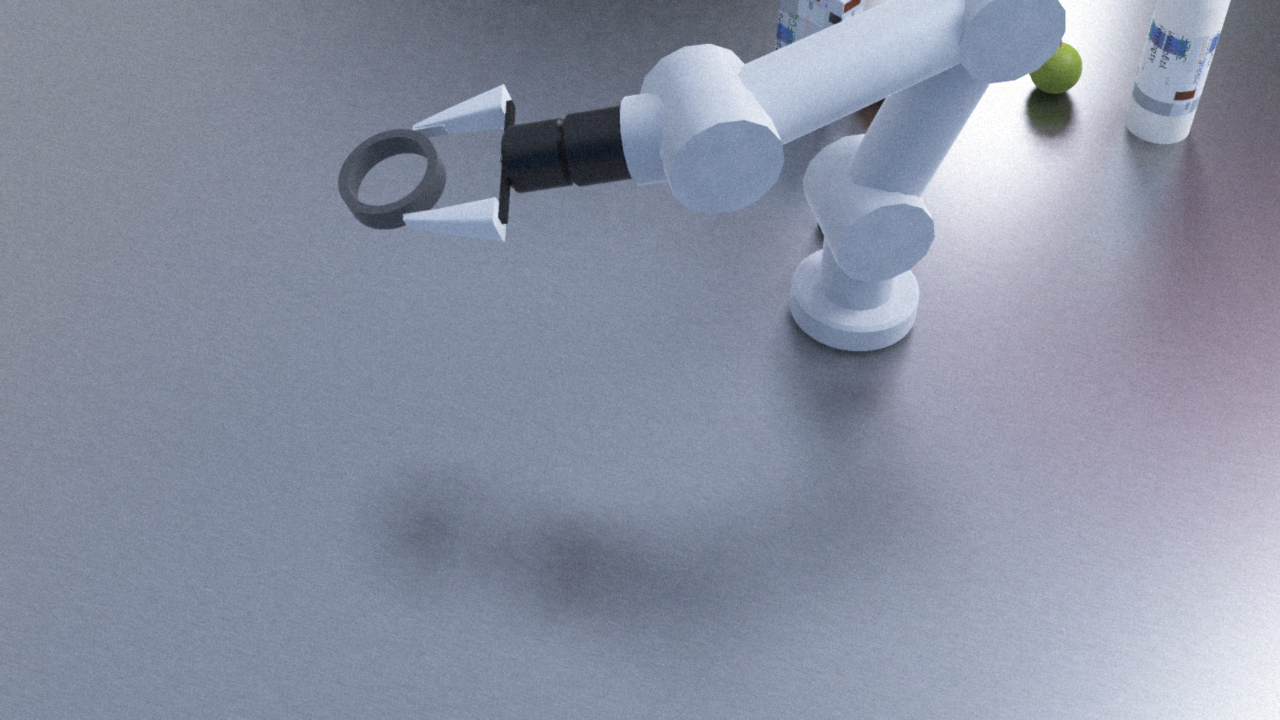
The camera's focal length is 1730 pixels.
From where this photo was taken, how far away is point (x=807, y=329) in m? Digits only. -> 1.77
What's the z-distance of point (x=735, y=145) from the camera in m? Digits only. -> 1.43
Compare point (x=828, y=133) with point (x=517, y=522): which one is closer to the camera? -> point (x=517, y=522)
